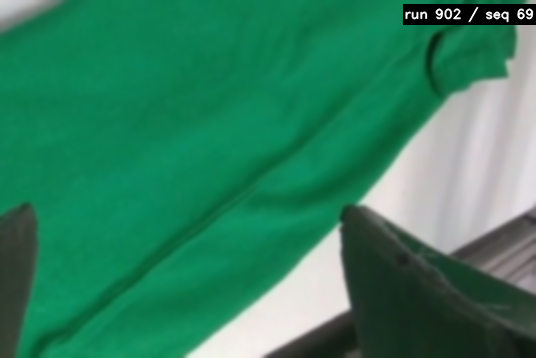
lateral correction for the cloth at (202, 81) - Right by 0.7 centimeters.
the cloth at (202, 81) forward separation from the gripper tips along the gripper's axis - 11.3 centimeters.
